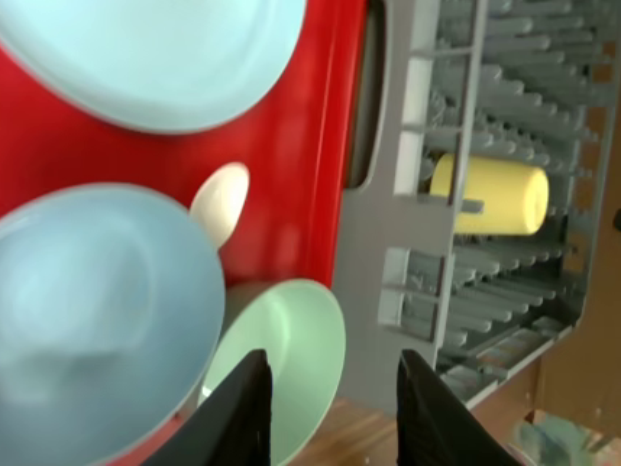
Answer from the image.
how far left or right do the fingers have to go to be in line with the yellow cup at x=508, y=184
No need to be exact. The sideways correction needed to align the end effector with the yellow cup at x=508, y=184 is 14 centimeters to the right.
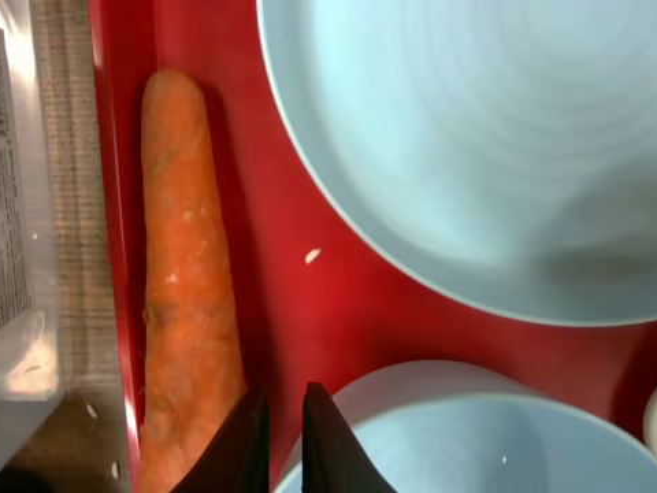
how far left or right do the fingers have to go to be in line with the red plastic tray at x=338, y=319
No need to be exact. The sideways correction needed to align the end effector with the red plastic tray at x=338, y=319 is 2 centimeters to the right.
